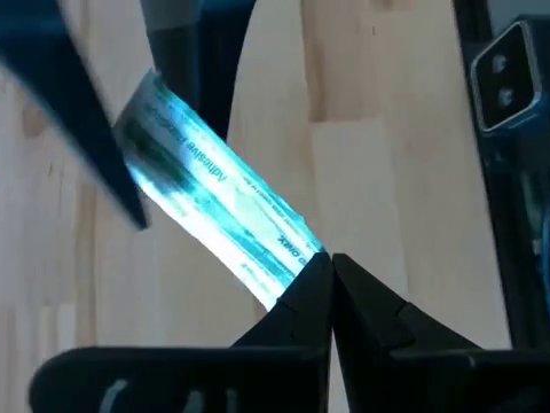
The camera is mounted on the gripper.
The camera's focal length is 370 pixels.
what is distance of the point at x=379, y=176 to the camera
It's about 20.4 cm away.
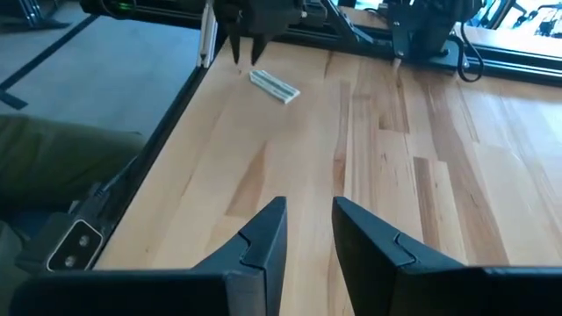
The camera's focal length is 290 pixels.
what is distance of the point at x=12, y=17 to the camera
It's about 188.8 cm away.
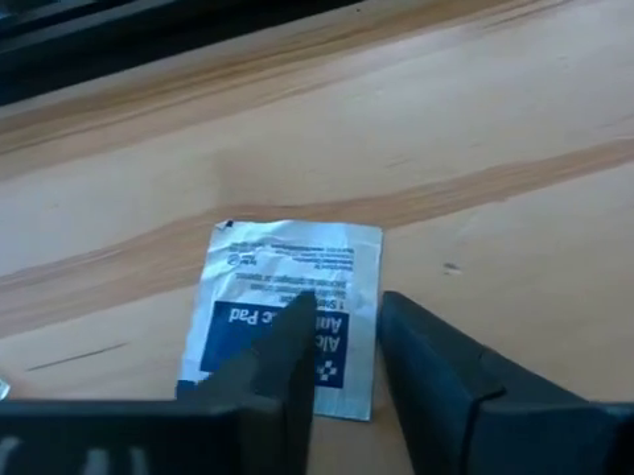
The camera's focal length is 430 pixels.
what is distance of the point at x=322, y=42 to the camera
It's about 14.7 cm away.
